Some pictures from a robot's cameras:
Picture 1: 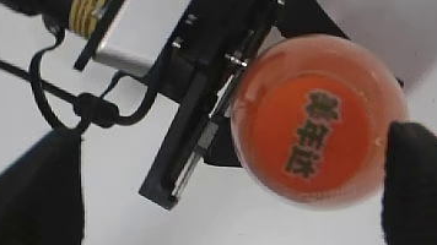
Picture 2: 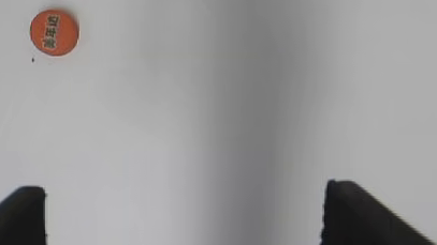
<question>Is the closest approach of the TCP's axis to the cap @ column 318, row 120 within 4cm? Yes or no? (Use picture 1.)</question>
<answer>Yes.</answer>
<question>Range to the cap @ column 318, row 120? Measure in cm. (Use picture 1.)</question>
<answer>The depth is 14.5cm.</answer>
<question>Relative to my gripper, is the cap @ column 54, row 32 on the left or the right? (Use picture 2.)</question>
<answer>From what I can see, left.</answer>
